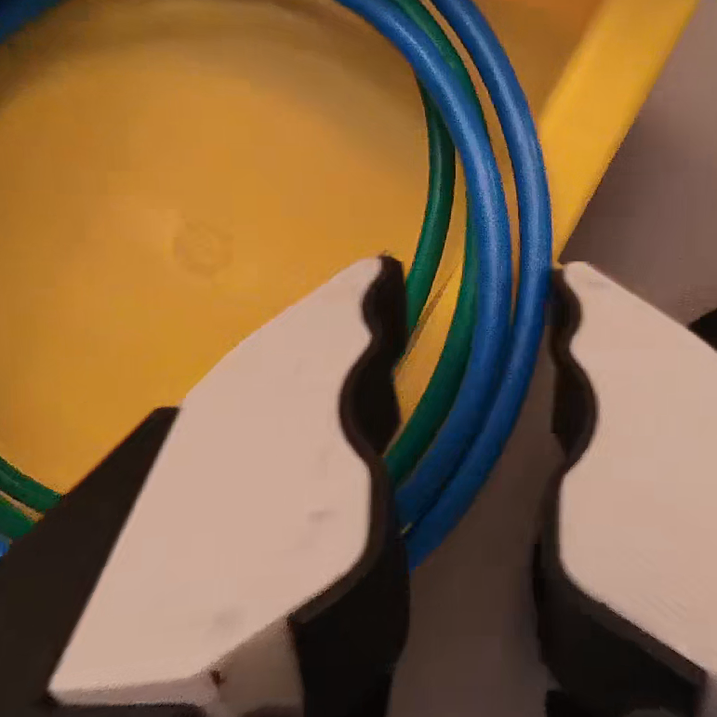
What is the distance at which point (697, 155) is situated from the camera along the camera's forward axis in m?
0.178

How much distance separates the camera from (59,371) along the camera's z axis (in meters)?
0.209

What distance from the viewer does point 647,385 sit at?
0.092m

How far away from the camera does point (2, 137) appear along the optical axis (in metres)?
0.201
